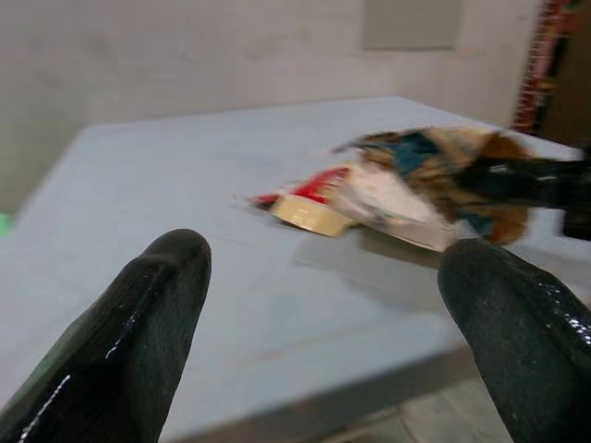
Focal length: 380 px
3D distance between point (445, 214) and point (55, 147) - 90.8 cm
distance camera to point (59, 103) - 85.0 cm
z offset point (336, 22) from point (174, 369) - 81.5 cm
